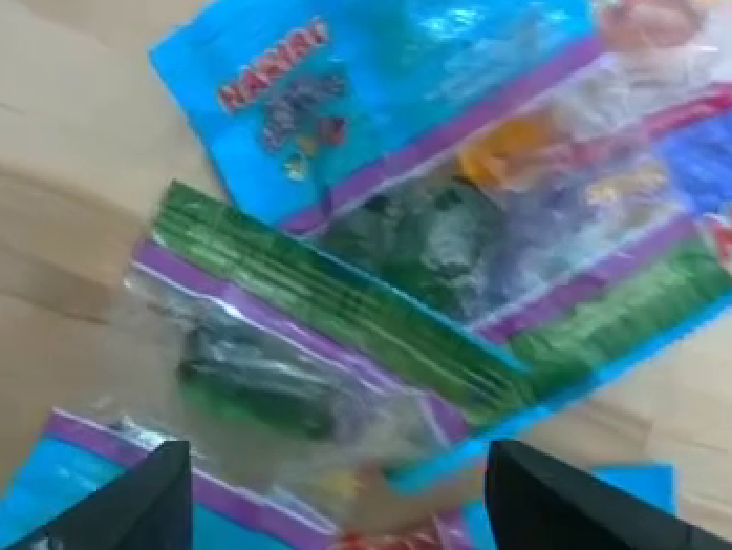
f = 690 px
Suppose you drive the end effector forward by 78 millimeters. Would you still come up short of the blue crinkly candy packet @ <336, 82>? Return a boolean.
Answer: False
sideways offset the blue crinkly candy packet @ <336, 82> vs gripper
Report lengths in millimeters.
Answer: left: 3
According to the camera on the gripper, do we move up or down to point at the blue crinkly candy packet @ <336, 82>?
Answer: up
